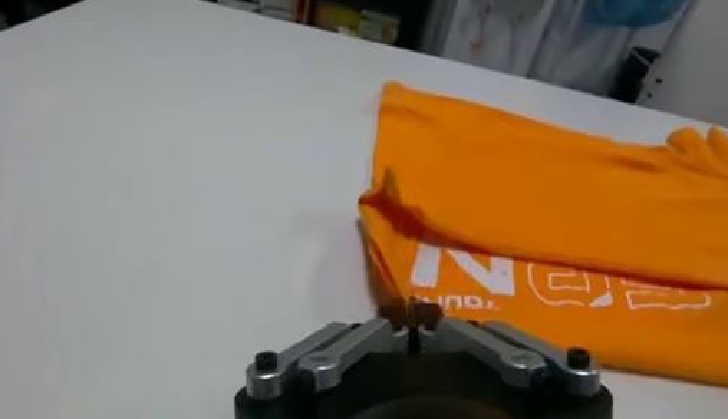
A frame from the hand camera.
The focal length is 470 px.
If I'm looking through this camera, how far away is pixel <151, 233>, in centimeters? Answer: Around 24.8 cm.
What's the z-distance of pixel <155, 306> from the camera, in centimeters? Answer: It's roughly 21.3 cm from the lens.
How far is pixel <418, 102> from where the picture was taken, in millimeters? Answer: Around 436 mm.
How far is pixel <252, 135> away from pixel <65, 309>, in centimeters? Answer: Around 17.9 cm.
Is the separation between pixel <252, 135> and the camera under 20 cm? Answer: No.
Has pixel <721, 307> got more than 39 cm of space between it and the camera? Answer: No.
